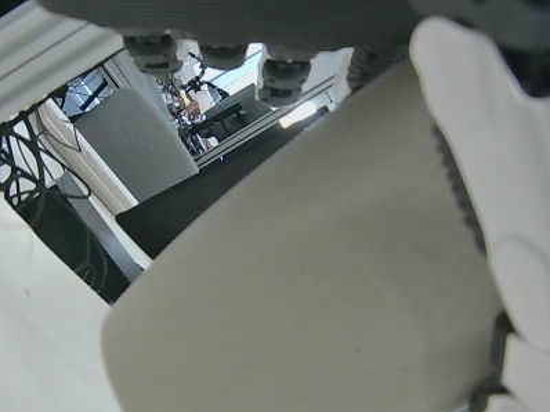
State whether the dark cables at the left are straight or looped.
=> Looped and tangled
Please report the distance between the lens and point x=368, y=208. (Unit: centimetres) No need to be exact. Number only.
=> 11
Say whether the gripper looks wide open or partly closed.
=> Partly closed
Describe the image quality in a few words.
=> Slightly soft, with bright background highlights
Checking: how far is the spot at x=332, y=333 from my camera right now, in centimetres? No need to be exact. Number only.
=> 11
